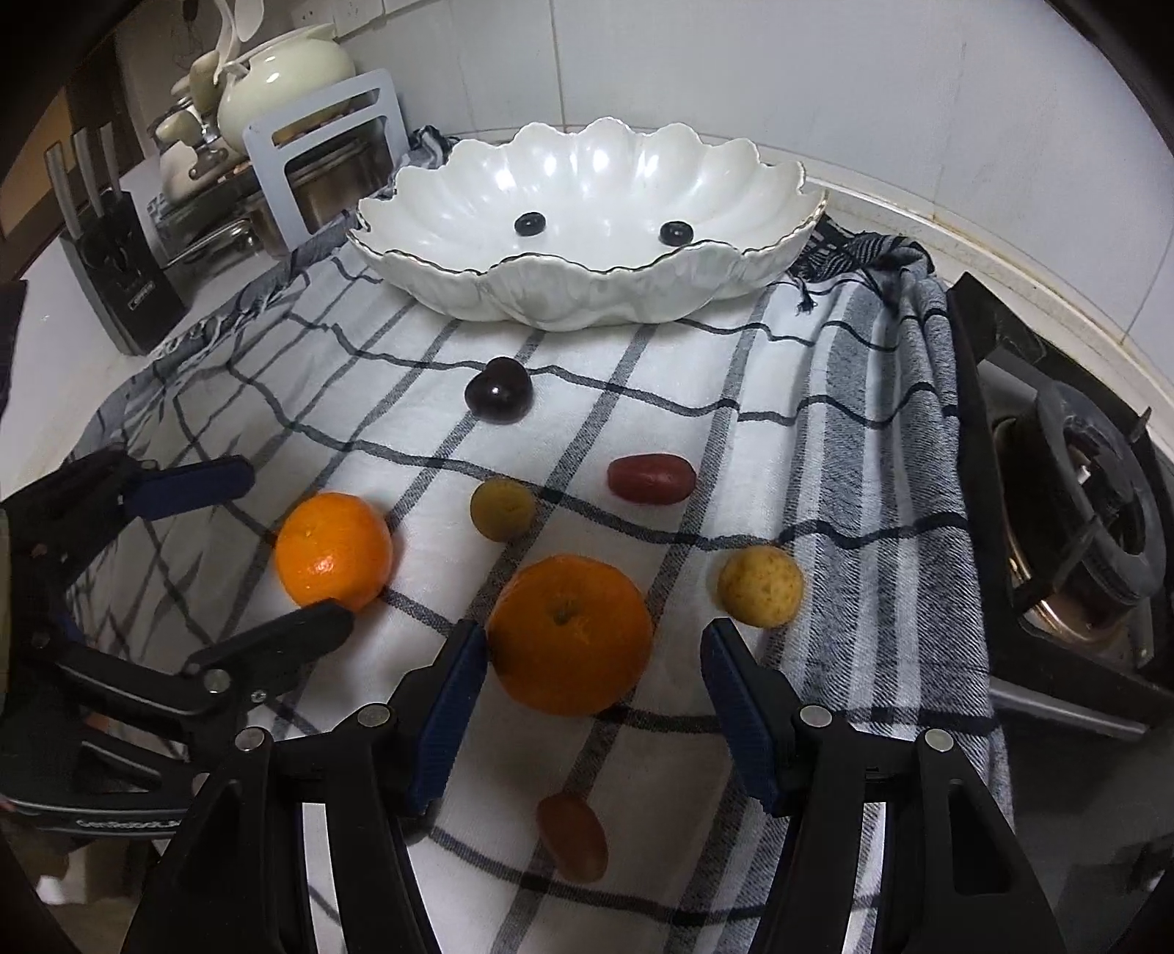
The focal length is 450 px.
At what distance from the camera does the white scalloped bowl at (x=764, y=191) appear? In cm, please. Roughly 24.0 cm
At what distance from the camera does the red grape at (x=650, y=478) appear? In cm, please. Roughly 16.0 cm
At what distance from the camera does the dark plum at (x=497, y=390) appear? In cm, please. Roughly 17.9 cm
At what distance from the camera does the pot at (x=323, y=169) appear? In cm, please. Roughly 28.9 cm
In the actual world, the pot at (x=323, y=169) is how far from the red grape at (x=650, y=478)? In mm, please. Roughly 444 mm
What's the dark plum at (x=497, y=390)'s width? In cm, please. Roughly 2.8 cm
